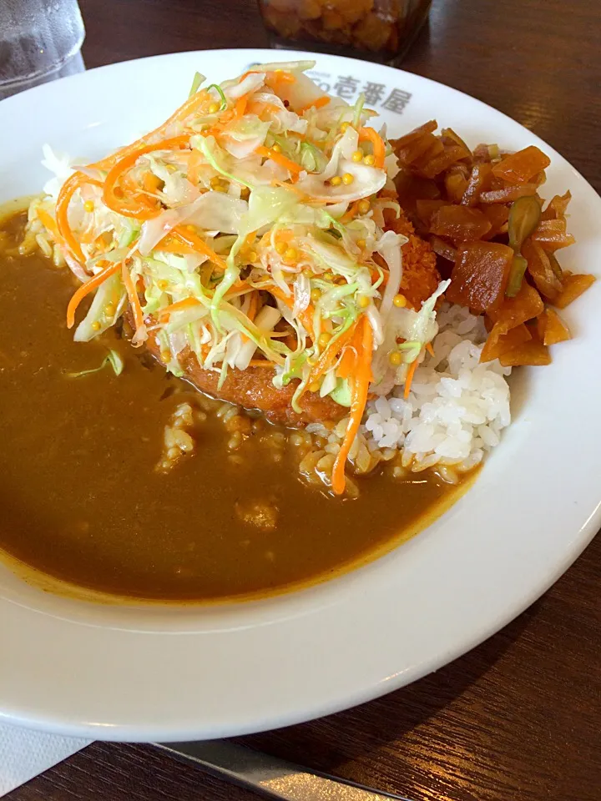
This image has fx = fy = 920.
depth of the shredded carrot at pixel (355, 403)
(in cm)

28.3 centimetres

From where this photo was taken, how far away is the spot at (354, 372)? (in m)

0.283 metres

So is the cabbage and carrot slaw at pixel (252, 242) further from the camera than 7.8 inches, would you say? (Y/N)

Y

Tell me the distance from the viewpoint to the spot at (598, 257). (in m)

0.296 metres

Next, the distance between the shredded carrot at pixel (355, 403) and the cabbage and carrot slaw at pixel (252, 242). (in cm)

5.8 centimetres

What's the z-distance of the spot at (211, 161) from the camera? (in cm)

27.8 centimetres

